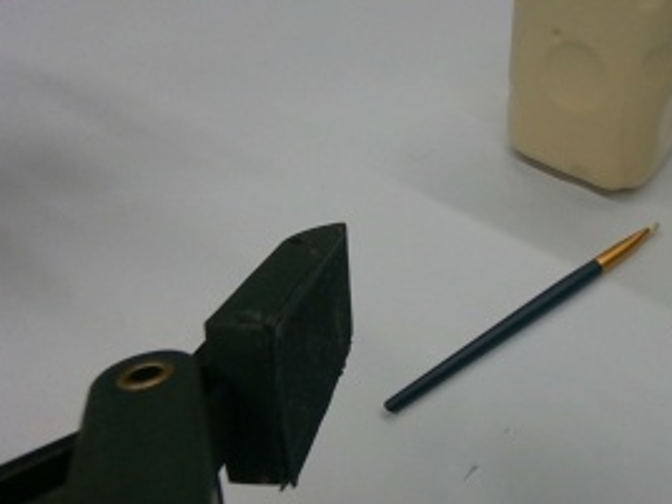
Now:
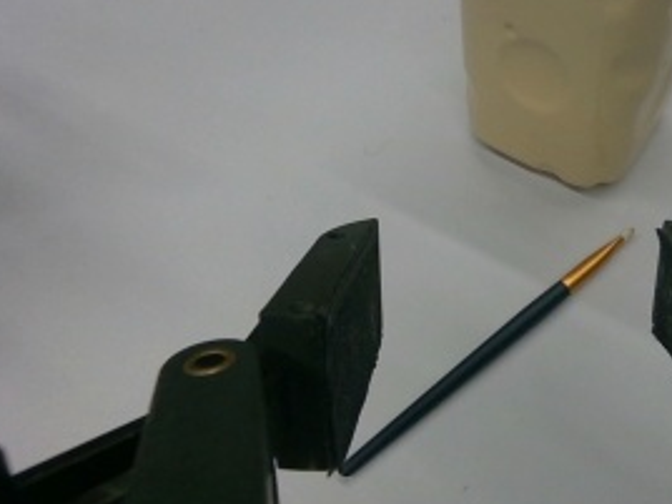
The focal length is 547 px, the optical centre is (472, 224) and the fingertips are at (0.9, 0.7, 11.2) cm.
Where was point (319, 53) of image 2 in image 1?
[372, 85]
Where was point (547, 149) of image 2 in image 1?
[579, 149]
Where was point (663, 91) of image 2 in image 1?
out of view
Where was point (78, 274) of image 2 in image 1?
[133, 239]
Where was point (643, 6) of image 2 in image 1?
out of view
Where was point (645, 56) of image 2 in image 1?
out of view
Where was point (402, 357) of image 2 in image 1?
[439, 317]
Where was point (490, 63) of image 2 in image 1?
[535, 70]
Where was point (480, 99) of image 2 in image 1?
[521, 107]
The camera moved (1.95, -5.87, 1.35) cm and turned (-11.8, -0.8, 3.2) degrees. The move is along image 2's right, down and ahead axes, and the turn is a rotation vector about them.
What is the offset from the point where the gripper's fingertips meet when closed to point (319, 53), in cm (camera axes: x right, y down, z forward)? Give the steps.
Match in image 1: (372, 85)
Lens distortion: small
Without the rotation = (372, 85) rotated by (11.8, 0.8, -3.2) degrees = (361, -37)
Parallax in y = -37 − 53 = -90 px
Pixels from centre = -37 − 224 = -261 px
Depth = (focal length × move down − pixels from centre × move ahead) ÷ parallax = (547 × (-5.87) − (-261) × 1.35) ÷ (-90) = (-3210.89 − (-352.35)) ÷ (-90) = -2858.54 ÷ (-90) = 31.8 cm
Right of the camera = (x − centre x) × depth ÷ focal length = (319 − 472) × 31.8 ÷ 547 = -8.9 cm
Down from the camera = (y − centre y) × depth ÷ focal length = (53 − 224) × 31.8 ÷ 547 = -9.9 cm
From the fingertips = (right, down, depth) − fingertips = (-8.9, -9.9, 31.8) − (0.9, 0.7, 11.2) = (-9.8, -10.6, 20.6) cm
Would closing now pinch that exact spot? no
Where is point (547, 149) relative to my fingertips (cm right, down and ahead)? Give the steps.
Match in image 1: (579, 149)
Lens distortion: small
Without the rotation = (579, 149) rotated by (11.8, 0.8, -3.2) degrees = (585, 22)
Parallax in y = 22 − 149 = -127 px
Pixels from centre = 22 − 224 = -202 px
Depth = (focal length × move down − pixels from centre × move ahead) ÷ parallax = (547 × (-5.87) − (-202) × 1.35) ÷ (-127) = (-3210.89 − (-272.7)) ÷ (-127) = -2938.19 ÷ (-127) = 23.1 cm
Right of the camera = (x − centre x) × depth ÷ focal length = (547 − 472) × 23.1 ÷ 547 = 3.2 cm
Down from the camera = (y − centre y) × depth ÷ focal length = (149 − 224) × 23.1 ÷ 547 = -3.2 cm
From the fingertips = (right, down, depth) − fingertips = (3.2, -3.2, 23.1) − (0.9, 0.7, 11.2) = (2.3, -3.9, 11.9) cm
Would closing now pinch that exact spot? no
